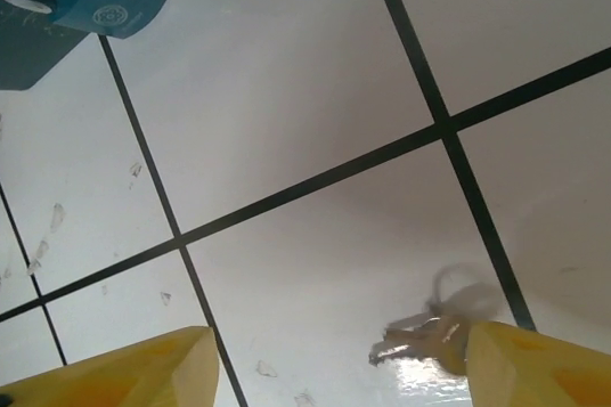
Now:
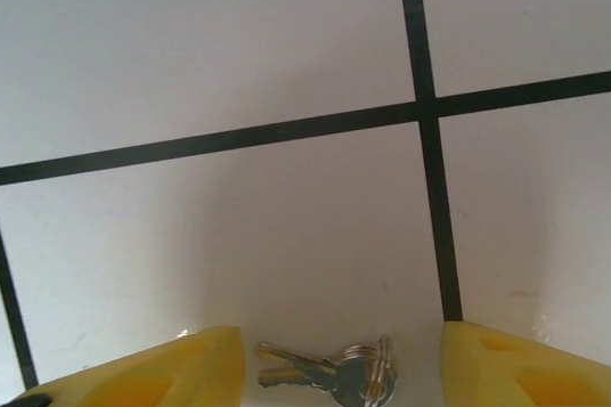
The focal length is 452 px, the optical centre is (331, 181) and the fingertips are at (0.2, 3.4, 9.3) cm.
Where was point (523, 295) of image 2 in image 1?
[573, 271]
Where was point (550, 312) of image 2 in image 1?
[600, 286]
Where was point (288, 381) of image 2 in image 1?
[392, 357]
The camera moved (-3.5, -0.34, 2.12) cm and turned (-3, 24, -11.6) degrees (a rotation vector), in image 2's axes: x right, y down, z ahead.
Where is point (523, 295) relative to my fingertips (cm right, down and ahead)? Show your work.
In image 1: (573, 271)
Lens distortion: small
With the camera's turn undone = (573, 271) rotated by (3, -24, 11.6) degrees = (347, 261)
Shift in x = 347 − 523 = -176 px
Pixels from centre = 347 − 331 = 16 px
Depth = (focal length × move right − pixels from centre × move ahead) ÷ shift = (452 × (-3.5) − 16 × 2.12) ÷ (-176) = (-1582 − 33.92) ÷ (-176) = -1615.92 ÷ (-176) = 9.2 cm
Right of the camera = (x − centre x) × depth ÷ focal length = (523 − 331) × 9.2 ÷ 452 = 3.9 cm
Down from the camera = (y − centre y) × depth ÷ focal length = (295 − 181) × 9.2 ÷ 452 = 2.3 cm
Offset = (right, down, depth) − fingertips = (3.9, 2.3, 9.2) − (0.2, 3.4, 9.3) = (3.7, -1.1, -0.1) cm
Between the fingers? maybe
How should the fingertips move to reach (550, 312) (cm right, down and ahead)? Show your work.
In image 1: (600, 286)
Lens distortion: small
With the camera's turn undone = (600, 286) rotated by (3, -24, 11.6) degrees = (364, 277)
Shift in x = 364 − 550 = -186 px
Pixels from centre = 364 − 331 = 33 px
Depth = (focal length × move right − pixels from centre × move ahead) ÷ shift = (452 × (-3.5) − 33 × 2.12) ÷ (-186) = (-1582 − 69.96) ÷ (-186) = -1651.96 ÷ (-186) = 8.9 cm
Right of the camera = (x − centre x) × depth ÷ focal length = (550 − 331) × 8.9 ÷ 452 = 4.3 cm
Down from the camera = (y − centre y) × depth ÷ focal length = (312 − 181) × 8.9 ÷ 452 = 2.6 cm
Offset = (right, down, depth) − fingertips = (4.3, 2.6, 8.9) − (0.2, 3.4, 9.3) = (4.1, -0.8, -0.4) cm
Between the fingers? maybe
